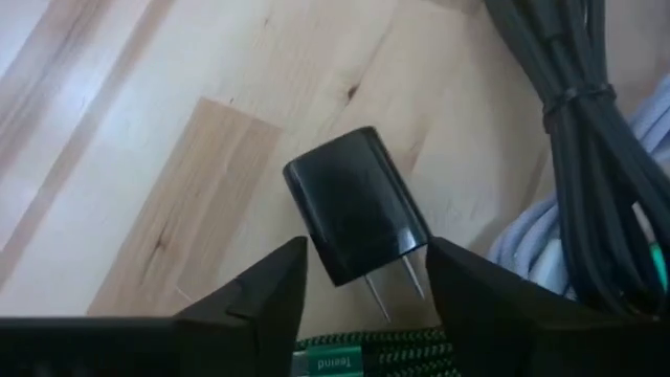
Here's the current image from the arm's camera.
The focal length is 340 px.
### What depth would a depth sensor at the camera report for the black plug at (356, 204)?
(A) 0.10 m
(B) 0.06 m
(C) 0.03 m
A

### What is the depth value of pixel (460, 52)?
(A) 0.20 m
(B) 0.07 m
(C) 0.09 m
(D) 0.14 m
D

### How far do you reckon the black plug at (356, 204) is from pixel (565, 211)?
(A) 0.04 m
(B) 0.06 m
B

### How far away from the viewer does pixel (424, 37) sit?
(A) 0.14 m
(B) 0.07 m
A

### Between pixel (424, 37) and pixel (163, 265), what's the distance?
(A) 0.14 m
(B) 0.23 m
(C) 0.37 m
A

### From this vantage point, how far off is pixel (76, 94)?
(A) 0.25 m
(B) 0.14 m
B

### Depth of pixel (565, 211) from the viewer?
(A) 0.05 m
(B) 0.10 m
(C) 0.03 m
B

